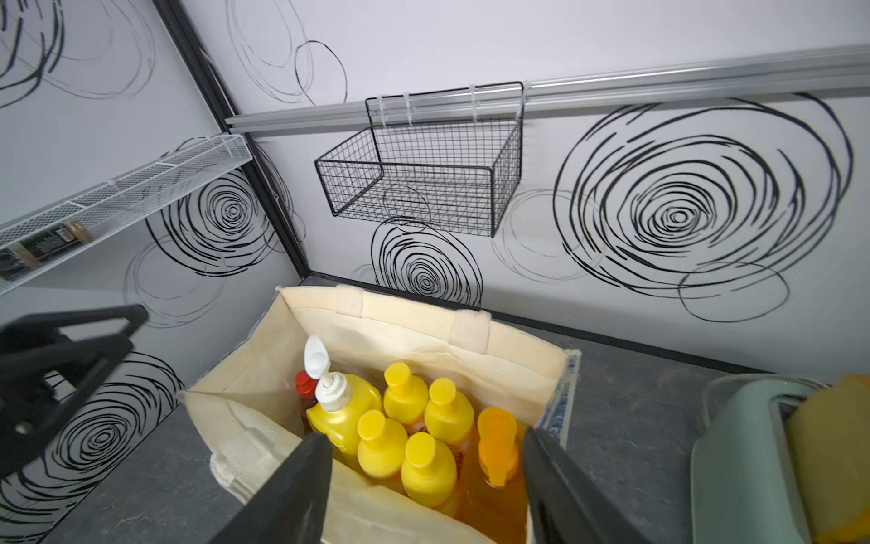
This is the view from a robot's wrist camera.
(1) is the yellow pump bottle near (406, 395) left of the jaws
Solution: Yes
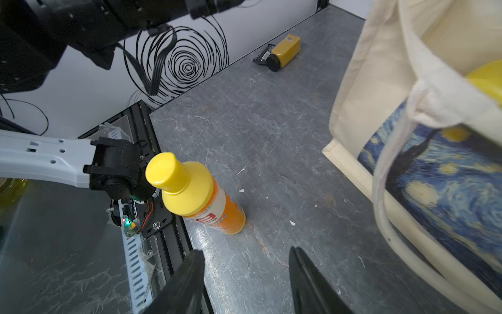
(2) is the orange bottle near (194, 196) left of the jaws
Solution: Yes
